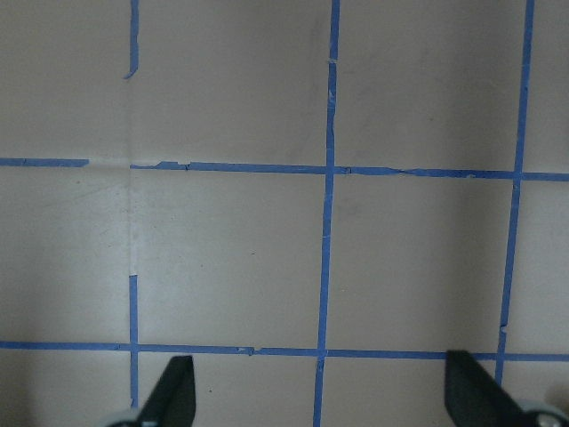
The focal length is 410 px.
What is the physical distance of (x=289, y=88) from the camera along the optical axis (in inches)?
19.94

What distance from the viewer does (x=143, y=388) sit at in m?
0.55

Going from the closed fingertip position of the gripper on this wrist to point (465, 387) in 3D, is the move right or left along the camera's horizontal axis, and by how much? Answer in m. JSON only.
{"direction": "right", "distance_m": 0.044}

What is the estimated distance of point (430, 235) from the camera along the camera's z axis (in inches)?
20.72

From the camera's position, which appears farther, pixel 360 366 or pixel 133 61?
pixel 360 366

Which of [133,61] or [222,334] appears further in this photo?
[222,334]

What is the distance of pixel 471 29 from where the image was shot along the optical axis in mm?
500

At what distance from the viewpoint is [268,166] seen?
516mm

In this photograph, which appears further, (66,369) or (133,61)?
(66,369)

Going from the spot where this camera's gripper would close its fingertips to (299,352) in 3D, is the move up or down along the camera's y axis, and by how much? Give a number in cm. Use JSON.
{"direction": "down", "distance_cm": 12.5}

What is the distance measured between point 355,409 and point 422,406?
90 millimetres

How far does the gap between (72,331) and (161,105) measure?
31.4 centimetres

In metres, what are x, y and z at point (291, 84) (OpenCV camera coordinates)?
(0.006, -0.157, 0.506)

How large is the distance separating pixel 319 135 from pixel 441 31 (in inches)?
7.58

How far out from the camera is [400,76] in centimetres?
50.5

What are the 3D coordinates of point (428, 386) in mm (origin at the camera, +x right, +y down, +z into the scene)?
(189, 229, 547)

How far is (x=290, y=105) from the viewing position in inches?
20.02

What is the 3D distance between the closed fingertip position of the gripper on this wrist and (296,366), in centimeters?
40.9

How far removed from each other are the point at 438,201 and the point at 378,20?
0.768 ft

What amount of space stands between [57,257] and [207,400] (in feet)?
0.88

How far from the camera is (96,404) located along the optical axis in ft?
1.80

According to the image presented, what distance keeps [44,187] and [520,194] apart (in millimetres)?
600

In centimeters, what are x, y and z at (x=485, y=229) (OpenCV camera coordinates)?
(25.4, 2.0, 52.6)

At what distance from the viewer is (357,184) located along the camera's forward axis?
519 millimetres

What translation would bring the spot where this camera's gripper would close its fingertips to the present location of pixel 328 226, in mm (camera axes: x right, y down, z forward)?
(42, -41, 364)
